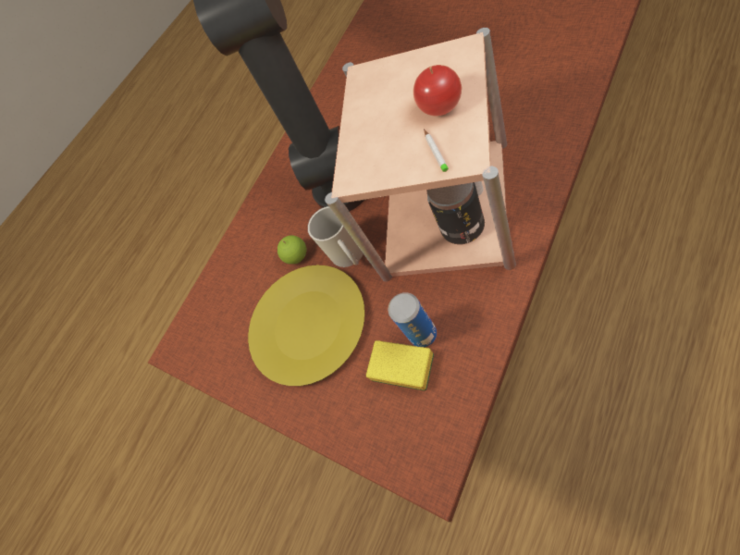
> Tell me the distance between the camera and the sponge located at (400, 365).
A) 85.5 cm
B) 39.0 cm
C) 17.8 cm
A) 85.5 cm
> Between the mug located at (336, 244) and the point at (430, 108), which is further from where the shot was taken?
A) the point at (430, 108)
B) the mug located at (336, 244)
B) the mug located at (336, 244)
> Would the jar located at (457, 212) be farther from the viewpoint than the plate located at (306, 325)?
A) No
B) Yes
A) No
